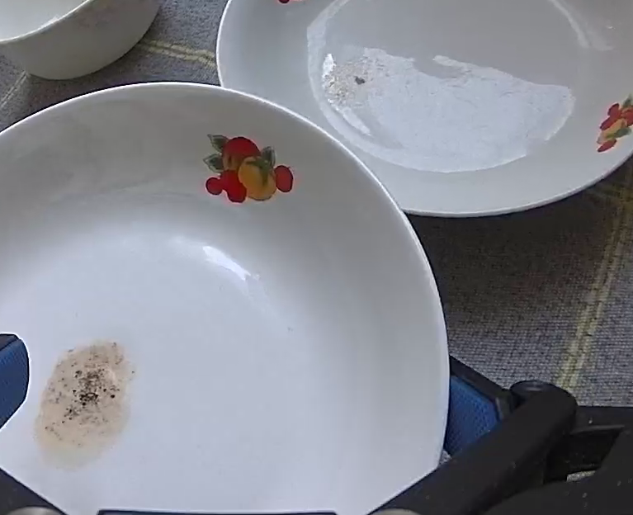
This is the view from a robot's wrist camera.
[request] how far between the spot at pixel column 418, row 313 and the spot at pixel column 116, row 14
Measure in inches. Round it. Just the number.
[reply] 8
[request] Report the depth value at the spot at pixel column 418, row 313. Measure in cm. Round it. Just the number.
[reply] 13
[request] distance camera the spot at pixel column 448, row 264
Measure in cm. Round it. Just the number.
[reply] 21
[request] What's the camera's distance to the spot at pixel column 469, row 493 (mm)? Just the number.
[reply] 67
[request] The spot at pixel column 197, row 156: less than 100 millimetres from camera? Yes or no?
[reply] no
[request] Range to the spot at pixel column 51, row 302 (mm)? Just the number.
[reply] 174
